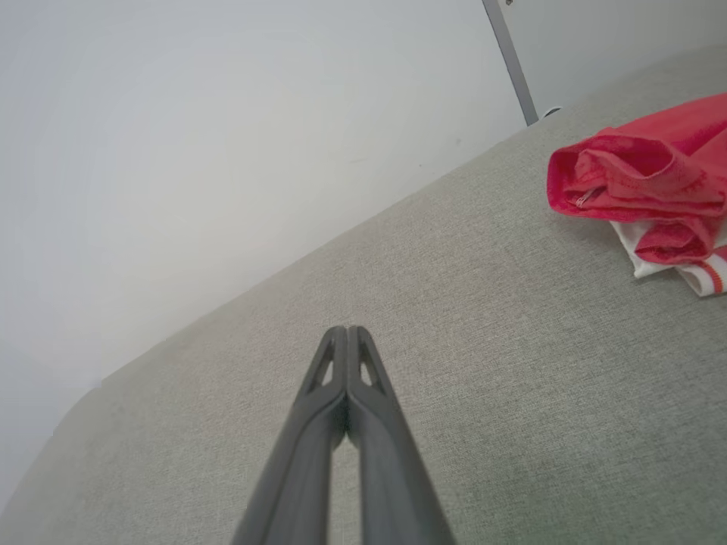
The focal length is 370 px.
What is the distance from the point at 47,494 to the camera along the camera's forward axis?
1.447 ft

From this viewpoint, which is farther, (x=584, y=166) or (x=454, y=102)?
(x=454, y=102)

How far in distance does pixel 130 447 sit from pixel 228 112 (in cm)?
46.0

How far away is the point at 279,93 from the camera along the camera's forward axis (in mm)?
540

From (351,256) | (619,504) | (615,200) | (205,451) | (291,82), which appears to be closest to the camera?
(619,504)

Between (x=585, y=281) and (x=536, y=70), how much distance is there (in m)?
0.470

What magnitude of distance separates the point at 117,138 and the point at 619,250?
2.092 ft

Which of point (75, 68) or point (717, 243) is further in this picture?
point (75, 68)

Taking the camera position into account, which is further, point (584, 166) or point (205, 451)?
point (205, 451)

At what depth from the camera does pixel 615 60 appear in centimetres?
55.2

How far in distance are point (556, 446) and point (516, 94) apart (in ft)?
1.784

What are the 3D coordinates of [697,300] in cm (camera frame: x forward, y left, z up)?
(18.2, -16.0, -1.3)

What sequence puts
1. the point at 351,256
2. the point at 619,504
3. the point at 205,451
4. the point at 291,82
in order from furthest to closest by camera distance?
the point at 291,82 → the point at 351,256 → the point at 205,451 → the point at 619,504

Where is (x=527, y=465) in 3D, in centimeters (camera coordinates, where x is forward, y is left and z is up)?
(17.3, -7.5, -8.9)

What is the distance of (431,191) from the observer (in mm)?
404

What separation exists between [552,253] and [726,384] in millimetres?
113

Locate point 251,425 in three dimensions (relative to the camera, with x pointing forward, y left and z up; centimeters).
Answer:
(29.1, 9.0, -12.2)

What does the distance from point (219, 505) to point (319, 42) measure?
0.554 meters

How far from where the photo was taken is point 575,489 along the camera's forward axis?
0.159m

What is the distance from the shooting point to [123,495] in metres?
0.327

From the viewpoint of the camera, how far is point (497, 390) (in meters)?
0.203

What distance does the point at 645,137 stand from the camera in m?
0.164

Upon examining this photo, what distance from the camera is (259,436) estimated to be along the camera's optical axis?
277mm
